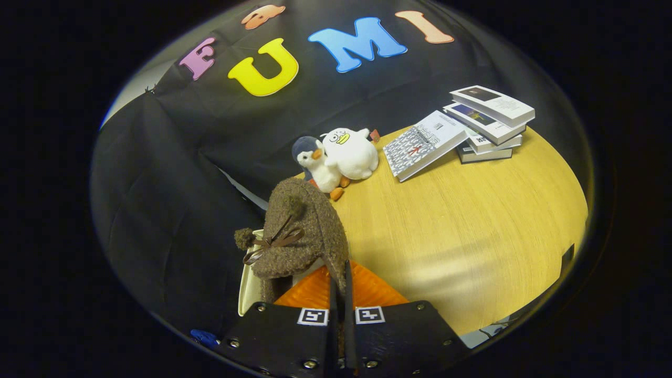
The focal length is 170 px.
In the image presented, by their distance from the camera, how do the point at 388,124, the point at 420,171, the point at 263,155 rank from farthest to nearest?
the point at 263,155 → the point at 388,124 → the point at 420,171

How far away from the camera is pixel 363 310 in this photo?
0.069 metres

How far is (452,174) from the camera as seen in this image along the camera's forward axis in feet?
1.259

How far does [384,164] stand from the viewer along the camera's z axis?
0.550 meters

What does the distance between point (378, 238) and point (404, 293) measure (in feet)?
0.548

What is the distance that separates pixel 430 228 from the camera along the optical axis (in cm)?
34.6

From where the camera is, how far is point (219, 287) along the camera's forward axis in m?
0.613

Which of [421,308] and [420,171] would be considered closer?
[421,308]

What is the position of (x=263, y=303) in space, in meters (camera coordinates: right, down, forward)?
(-0.041, 0.066, 0.068)

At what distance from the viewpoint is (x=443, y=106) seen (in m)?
0.630

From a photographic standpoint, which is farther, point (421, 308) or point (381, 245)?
point (381, 245)

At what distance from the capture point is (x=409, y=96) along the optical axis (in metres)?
0.619

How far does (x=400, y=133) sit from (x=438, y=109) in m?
0.302

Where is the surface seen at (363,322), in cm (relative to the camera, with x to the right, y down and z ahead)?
(1.0, 6.8, 5.9)

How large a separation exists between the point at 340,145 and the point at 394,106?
0.419 meters

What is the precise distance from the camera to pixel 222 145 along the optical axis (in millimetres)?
766

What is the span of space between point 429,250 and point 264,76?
3.091ft

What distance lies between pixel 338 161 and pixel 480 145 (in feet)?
1.344

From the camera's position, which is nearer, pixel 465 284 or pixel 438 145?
pixel 465 284

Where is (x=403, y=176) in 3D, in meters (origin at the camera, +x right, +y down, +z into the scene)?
(0.171, -0.062, 0.448)

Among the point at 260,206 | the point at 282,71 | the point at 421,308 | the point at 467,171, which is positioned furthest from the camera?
the point at 260,206

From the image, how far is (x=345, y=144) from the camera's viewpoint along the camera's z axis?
49.8 cm

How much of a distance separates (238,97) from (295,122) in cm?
34.3
